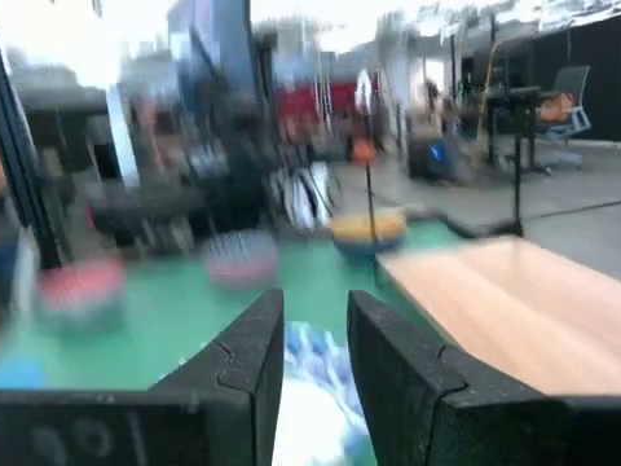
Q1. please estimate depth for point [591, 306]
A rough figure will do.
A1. 16 inches

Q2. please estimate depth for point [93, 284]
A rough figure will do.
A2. 22 inches

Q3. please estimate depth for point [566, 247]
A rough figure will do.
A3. 112 inches

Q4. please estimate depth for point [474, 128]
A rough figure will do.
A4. 185 inches

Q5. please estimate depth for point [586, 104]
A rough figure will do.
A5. 194 inches

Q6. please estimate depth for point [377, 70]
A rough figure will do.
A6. 171 inches

